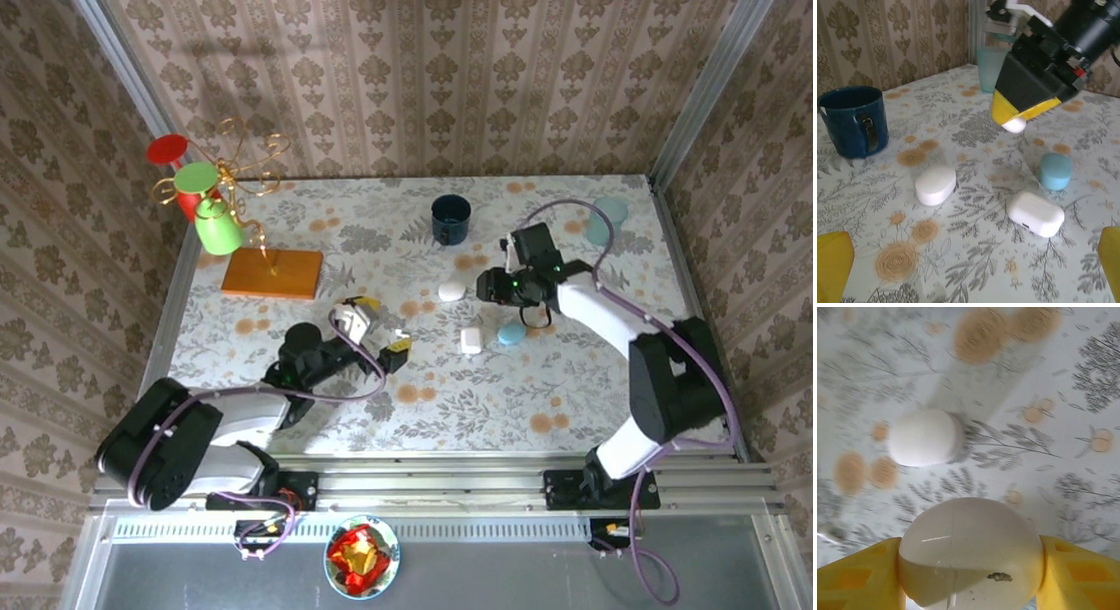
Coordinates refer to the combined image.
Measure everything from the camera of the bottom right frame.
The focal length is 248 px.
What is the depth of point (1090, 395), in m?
0.161
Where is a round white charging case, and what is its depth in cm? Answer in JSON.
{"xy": [971, 554], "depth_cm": 7.7}
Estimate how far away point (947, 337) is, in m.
0.205
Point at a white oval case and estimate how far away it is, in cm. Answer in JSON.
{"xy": [925, 438], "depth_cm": 17.7}
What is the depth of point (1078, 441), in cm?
16.2
